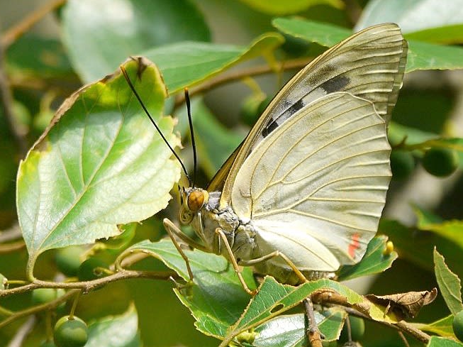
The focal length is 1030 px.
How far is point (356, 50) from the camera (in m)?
0.18
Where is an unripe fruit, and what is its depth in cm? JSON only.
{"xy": [440, 161], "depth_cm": 20.1}
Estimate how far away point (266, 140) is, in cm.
17.8
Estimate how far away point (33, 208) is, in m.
0.16
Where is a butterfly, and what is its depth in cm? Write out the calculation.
Pixel: (306, 168)
Edge pixels: (191, 277), (400, 32)
Size in the image = sqrt((400 - 191)**2 + (277 - 32)**2) = 322 px
Real size ~ 5.7 cm
Distance from the camera = focal length * real size / size in the image = 1030 * 5.7 / 322 = 18.2 cm
